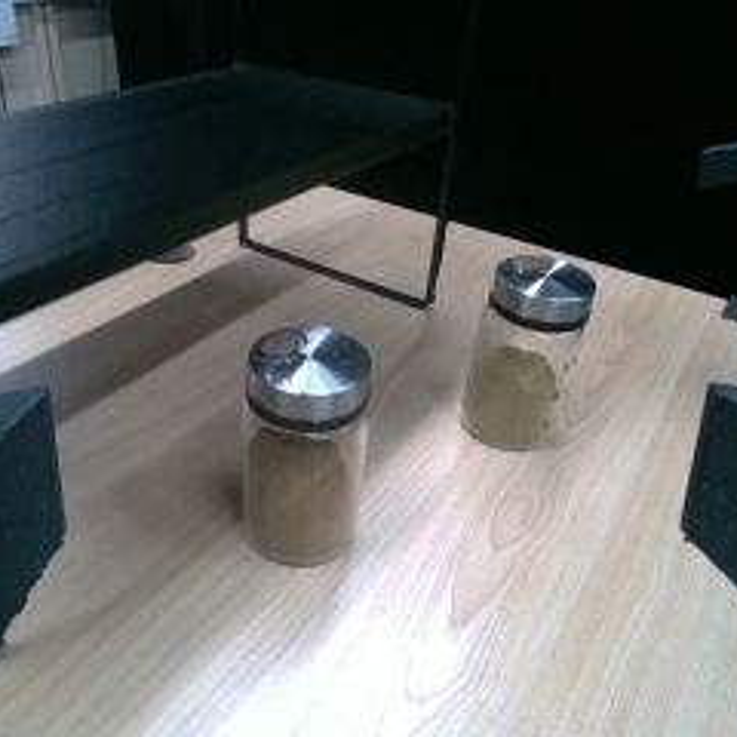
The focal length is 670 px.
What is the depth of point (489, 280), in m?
0.791
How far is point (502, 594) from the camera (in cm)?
40.3
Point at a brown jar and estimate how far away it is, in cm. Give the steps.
Location: (305, 446)
Endpoints: (242, 440), (365, 451)
Size in pixels = √((365 − 242)² + (451 − 440)²) = 123 px
Real size ≈ 7.0 cm
Distance from the camera = focal length × real size / size in pixels = 670 × 7.0 / 123 = 38.1 cm
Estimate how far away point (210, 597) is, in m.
0.392
